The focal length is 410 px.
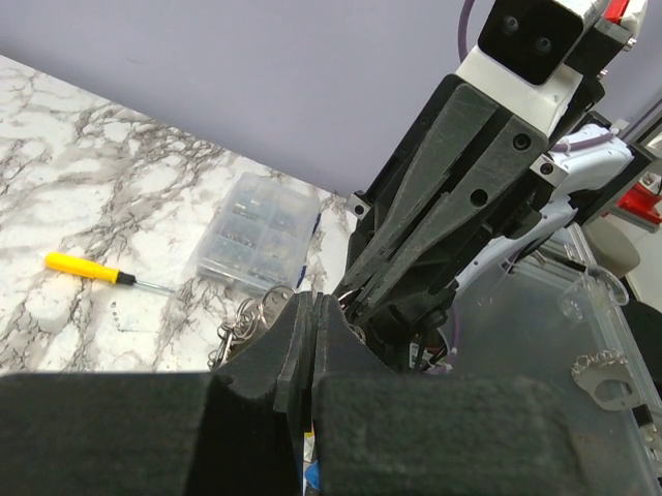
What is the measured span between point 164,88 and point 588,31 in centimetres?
70.2

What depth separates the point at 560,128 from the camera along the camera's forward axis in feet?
0.817

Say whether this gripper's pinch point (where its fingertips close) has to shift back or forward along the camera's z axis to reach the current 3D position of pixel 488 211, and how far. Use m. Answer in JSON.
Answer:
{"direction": "forward", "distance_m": 0.049}

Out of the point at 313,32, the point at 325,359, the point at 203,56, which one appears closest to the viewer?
the point at 325,359

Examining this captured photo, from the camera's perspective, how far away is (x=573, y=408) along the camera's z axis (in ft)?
2.101

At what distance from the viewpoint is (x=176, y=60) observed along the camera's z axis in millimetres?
673

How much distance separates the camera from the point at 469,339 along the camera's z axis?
65.5 cm

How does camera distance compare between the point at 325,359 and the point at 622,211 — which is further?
the point at 622,211

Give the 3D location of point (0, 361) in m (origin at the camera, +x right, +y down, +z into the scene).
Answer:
(-0.330, 0.107, 0.396)

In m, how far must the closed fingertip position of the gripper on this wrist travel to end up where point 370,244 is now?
0.041

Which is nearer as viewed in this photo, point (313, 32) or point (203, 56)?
point (313, 32)

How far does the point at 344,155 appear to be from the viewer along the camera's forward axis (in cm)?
74.9

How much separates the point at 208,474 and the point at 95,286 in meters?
0.525

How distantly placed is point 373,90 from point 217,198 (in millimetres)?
309

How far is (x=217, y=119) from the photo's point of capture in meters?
0.735

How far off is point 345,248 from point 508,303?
32.8 centimetres

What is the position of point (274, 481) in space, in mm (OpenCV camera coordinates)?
(-9, 36, 63)

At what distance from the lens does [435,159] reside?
0.624 ft

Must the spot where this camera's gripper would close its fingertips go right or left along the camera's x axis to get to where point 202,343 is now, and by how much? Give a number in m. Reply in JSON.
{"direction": "left", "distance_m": 0.152}

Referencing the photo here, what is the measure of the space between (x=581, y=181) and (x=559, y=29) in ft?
0.965

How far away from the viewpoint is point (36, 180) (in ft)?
1.795

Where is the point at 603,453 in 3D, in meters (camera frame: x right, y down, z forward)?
(0.406, 0.302, 0.605)

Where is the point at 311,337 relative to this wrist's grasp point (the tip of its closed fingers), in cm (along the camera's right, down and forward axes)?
(0.1, 0.3, -4.6)

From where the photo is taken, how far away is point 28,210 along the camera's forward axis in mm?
513

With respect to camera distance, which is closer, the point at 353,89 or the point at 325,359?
the point at 325,359

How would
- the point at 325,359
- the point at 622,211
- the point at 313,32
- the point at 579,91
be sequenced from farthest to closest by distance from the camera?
the point at 622,211
the point at 313,32
the point at 579,91
the point at 325,359

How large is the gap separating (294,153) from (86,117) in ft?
1.147
